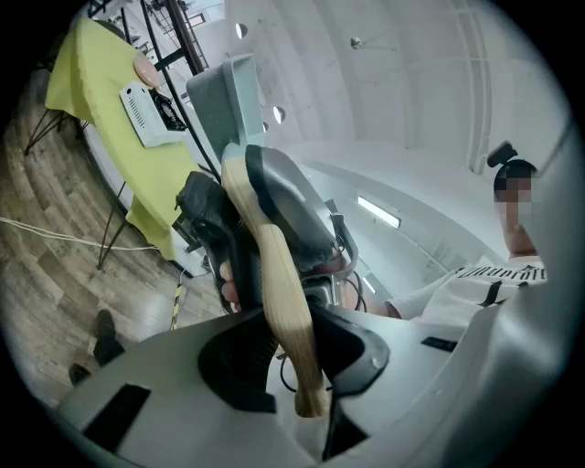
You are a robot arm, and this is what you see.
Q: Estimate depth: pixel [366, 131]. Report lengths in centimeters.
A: 255.3 centimeters
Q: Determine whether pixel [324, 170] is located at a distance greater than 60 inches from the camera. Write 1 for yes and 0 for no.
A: 1
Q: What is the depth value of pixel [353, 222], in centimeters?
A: 372.5 centimeters
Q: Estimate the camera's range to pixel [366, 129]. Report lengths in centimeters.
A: 252.4 centimeters
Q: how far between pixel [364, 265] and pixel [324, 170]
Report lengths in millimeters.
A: 2200 millimeters
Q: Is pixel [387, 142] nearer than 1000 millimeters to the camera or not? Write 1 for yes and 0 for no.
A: 0
